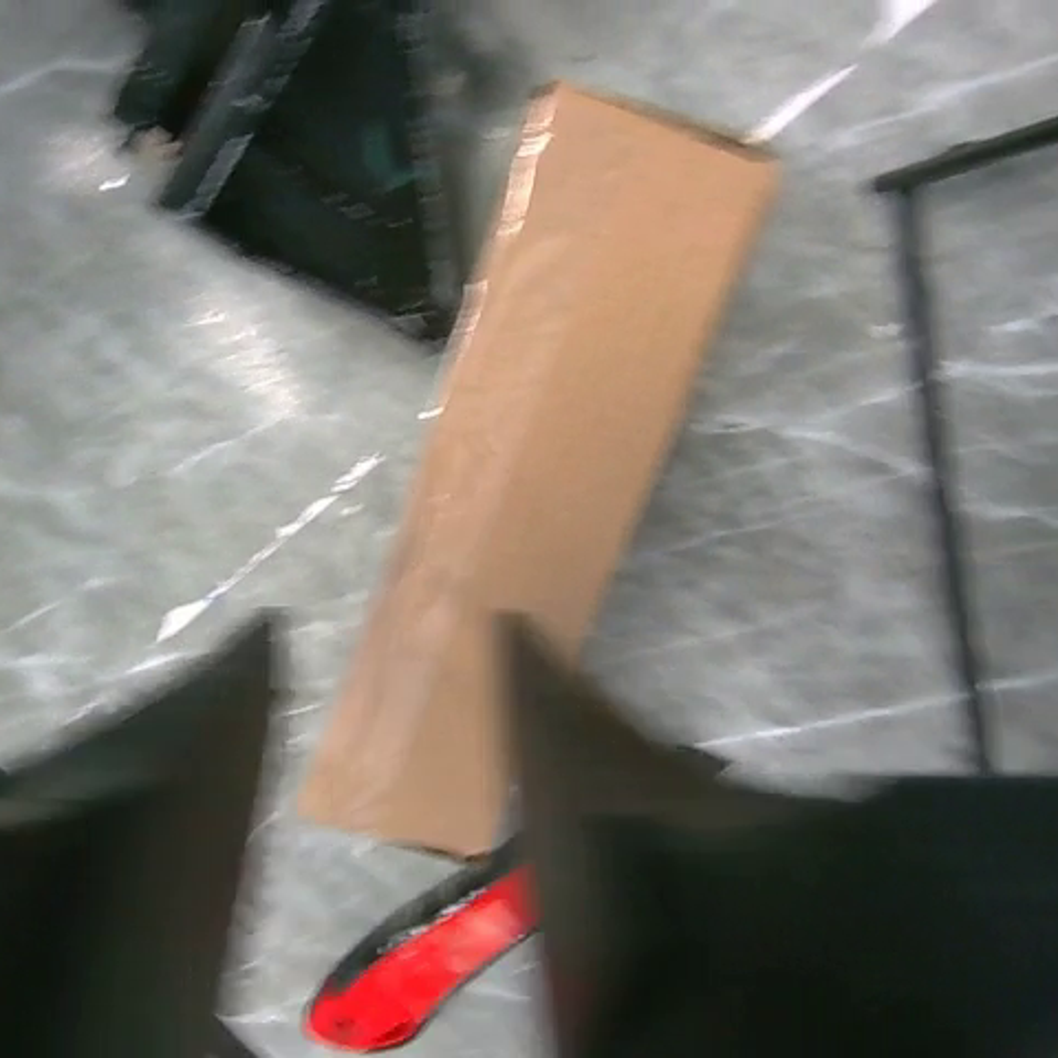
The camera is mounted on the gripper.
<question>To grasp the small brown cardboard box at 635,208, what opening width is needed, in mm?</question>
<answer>About 50 mm across.</answer>
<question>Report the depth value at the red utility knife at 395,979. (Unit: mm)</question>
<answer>Its depth is about 324 mm.</answer>
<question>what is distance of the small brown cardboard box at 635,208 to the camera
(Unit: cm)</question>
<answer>Roughly 17.3 cm from the viewpoint.</answer>
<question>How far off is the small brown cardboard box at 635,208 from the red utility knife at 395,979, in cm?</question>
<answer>The distance is about 28.3 cm.</answer>
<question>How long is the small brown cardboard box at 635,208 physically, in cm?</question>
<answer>17.7 cm, roughly.</answer>
